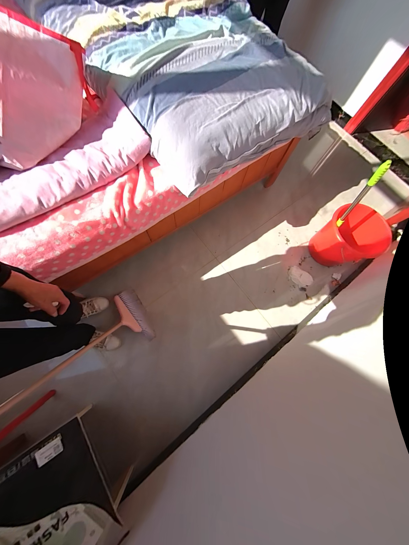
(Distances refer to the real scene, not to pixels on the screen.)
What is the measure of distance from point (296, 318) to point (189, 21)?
1.370 meters

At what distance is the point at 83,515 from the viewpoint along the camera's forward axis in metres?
0.509

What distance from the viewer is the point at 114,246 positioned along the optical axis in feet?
2.389

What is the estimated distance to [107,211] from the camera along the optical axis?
0.623 m

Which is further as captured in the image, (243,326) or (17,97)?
(243,326)

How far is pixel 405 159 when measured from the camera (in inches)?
54.69

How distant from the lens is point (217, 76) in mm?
649

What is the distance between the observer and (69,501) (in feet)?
1.700

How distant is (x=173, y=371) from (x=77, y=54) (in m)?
1.284

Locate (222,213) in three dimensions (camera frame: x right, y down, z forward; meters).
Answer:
(0.109, -0.366, 1.132)

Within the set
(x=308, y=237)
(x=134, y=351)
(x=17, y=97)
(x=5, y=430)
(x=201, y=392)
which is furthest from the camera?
(x=308, y=237)

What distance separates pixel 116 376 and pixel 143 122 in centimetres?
113.4

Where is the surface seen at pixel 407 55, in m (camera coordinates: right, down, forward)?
(1.095, -1.168, 0.993)

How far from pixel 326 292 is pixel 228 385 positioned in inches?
30.18

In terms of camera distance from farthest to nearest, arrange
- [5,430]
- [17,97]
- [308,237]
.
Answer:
[308,237], [5,430], [17,97]

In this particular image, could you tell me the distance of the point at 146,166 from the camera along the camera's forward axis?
670 millimetres

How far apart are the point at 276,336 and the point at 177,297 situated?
23.12 inches

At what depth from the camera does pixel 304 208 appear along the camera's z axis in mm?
1245

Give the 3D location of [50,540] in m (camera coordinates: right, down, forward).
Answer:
(-0.398, 0.690, 0.474)

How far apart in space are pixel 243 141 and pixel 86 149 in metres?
0.547

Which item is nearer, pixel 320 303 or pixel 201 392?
pixel 201 392

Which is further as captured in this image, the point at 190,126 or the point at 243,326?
the point at 243,326

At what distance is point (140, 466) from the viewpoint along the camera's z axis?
78.6cm
